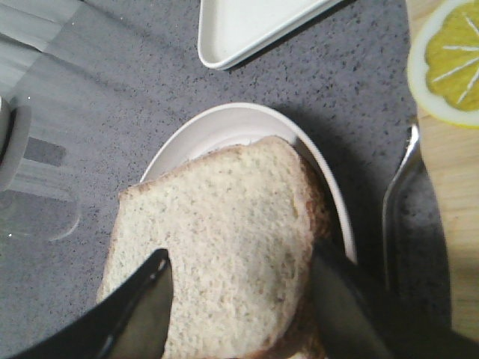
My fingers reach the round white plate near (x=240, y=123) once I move 0.2cm left, 2.1cm up and 11.6cm forward.
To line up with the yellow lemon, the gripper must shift right.
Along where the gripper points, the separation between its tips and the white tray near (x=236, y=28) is 20.4cm.
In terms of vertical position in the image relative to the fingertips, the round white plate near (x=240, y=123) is further up.
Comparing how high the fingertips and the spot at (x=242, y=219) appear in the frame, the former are lower.
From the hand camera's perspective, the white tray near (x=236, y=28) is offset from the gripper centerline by 7.4cm up.
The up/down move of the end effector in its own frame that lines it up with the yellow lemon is 6.0cm up.
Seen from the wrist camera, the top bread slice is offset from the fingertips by 0.3cm left.
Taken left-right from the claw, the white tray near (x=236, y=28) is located 0.5cm left.
